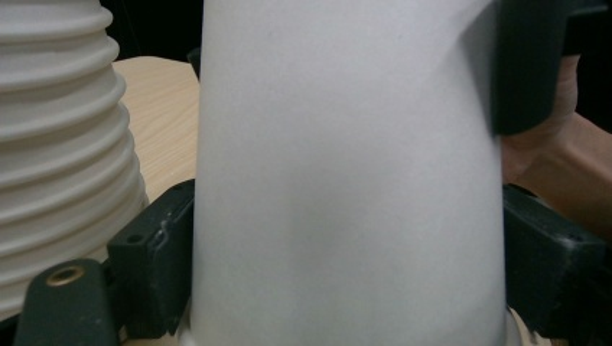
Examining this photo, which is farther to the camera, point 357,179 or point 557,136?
point 557,136

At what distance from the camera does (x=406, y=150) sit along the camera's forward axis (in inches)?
2.24

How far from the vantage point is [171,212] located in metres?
0.075

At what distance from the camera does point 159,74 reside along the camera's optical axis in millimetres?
505

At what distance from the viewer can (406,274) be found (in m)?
0.058

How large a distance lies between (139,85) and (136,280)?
0.460 meters

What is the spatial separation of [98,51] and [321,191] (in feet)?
0.319

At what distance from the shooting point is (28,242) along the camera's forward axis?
0.324 feet

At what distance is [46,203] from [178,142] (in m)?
0.228

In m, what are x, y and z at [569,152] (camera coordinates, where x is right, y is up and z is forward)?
(0.141, 0.011, 0.165)

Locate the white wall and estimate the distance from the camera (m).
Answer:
(347, 188), 0.057 m

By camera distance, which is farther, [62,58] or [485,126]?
[62,58]

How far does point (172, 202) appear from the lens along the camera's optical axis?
8.0 centimetres

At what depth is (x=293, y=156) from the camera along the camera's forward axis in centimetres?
5.8

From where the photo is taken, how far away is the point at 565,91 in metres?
0.139

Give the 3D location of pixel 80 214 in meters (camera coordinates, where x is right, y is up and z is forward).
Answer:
(-0.080, -0.015, 0.110)

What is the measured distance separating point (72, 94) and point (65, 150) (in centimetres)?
1.8

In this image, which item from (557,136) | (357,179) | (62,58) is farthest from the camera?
(557,136)
